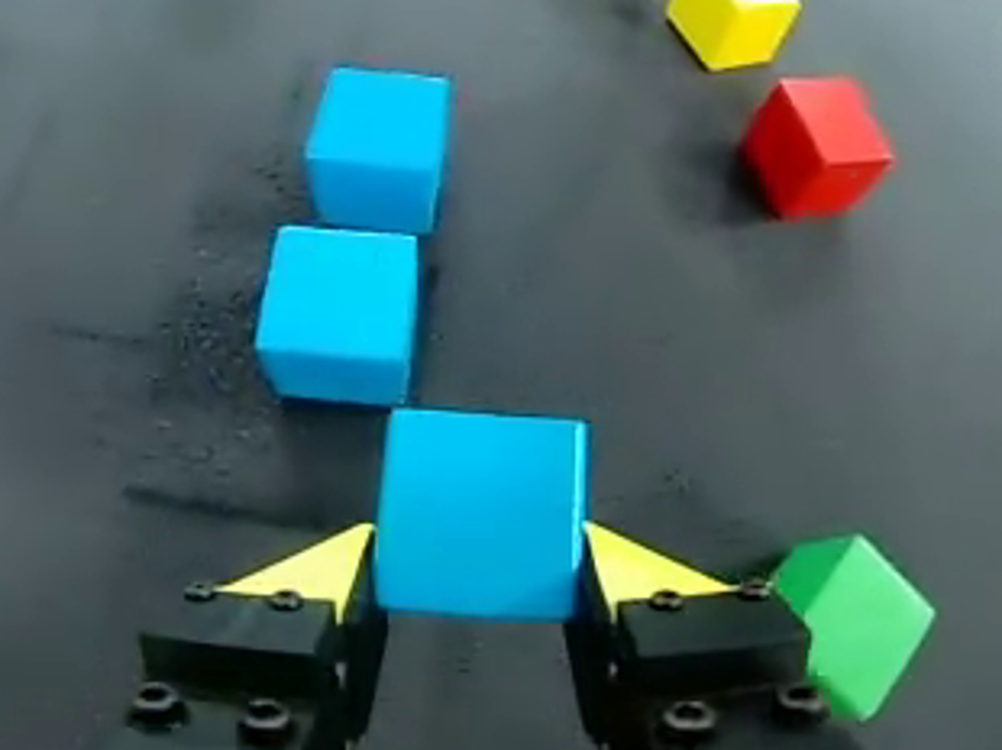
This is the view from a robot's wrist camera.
Prompt: Estimate the gripped blue cube at (483, 489)'s real width, not how big it looks in the image.
Response: 0.029 m

Prompt: For this image, determine the depth of the gripped blue cube at (483, 489).
A: 0.138 m
B: 0.066 m
C: 0.096 m
Response: C

